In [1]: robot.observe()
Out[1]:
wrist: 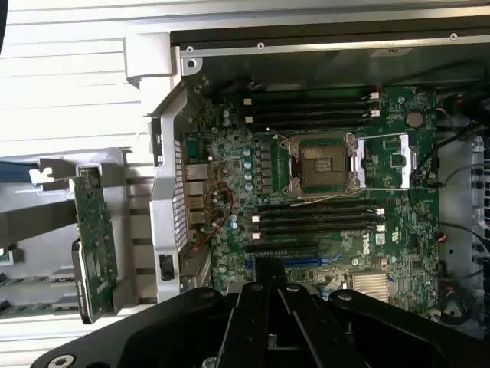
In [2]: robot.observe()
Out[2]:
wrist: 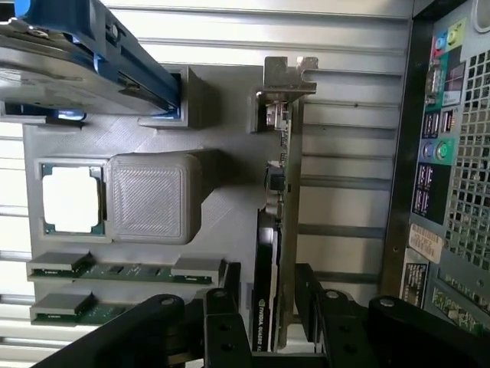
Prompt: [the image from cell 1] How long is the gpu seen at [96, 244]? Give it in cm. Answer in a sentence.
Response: In the real world, the longest dimension of the gpu seen at [96, 244] is about 16.1 cm.

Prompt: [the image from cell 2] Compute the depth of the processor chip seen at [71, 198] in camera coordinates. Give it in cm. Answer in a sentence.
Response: The distance between the lens and the processor chip seen at [71, 198] is 22.6 cm.

